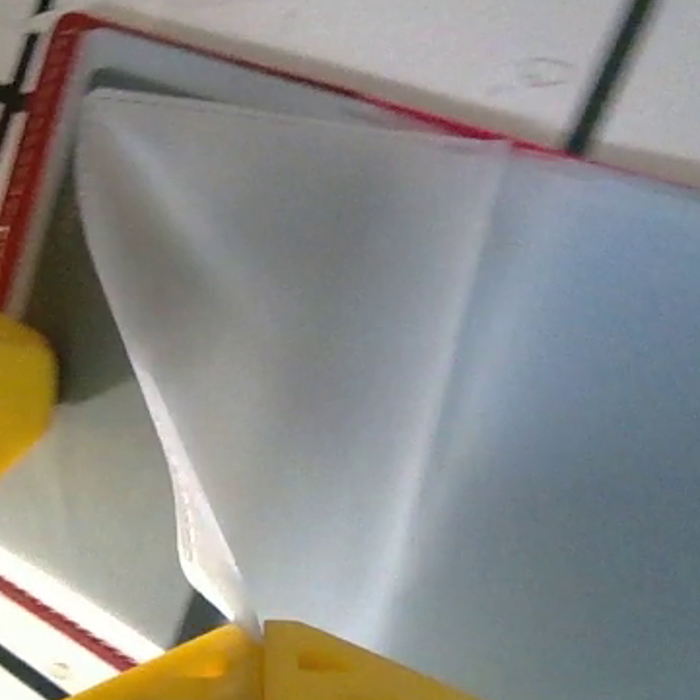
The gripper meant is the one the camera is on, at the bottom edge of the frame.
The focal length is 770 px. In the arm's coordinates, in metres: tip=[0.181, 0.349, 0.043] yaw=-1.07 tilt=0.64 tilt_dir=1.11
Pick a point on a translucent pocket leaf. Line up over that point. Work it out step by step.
Translucent pocket leaf: pixel (360, 343)
Where the gripper would land: (326, 618)
Error right in the image ~ 0.007 m
Error up in the image ~ 0.040 m
Image right, in the arm's axes = (cos(yaw), sin(yaw)) = (cos(-1.07), sin(-1.07)) = (0.480, -0.877)
Image up, in the arm's axes = (-sin(yaw), cos(yaw)) = (0.877, 0.480)
Move = error right * image right + error up * image up = 0.007 * (0.480, -0.877) + 0.040 * (0.877, 0.480) = (0.038, 0.013) m
Target = tip + move = (0.181, 0.349) + (0.038, 0.013) = (0.219, 0.362) m
Distance to move = sqrt(0.038**2 + 0.013**2) = 0.040 m
Lined up before the move (within 0.02 m)? 0.040 >= 0.02, so no
